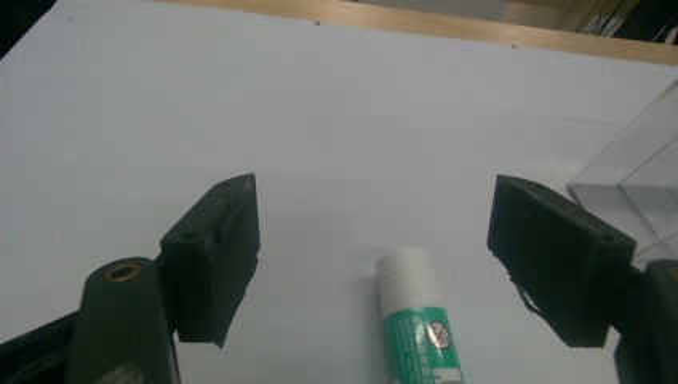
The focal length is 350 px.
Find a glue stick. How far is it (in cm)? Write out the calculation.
Position in the image: (419, 344)
Edges: (384, 327), (445, 313)
Span in pixels = √((445 - 384)² + (327 - 313)²) = 63 px
True span ≈ 2.4 cm
Depth = focal length · true span / span in pixels = 350 · 2.4 / 63 = 13.3 cm
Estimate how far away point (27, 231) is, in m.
0.15
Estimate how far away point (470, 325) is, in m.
0.16
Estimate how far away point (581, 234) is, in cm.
7.0
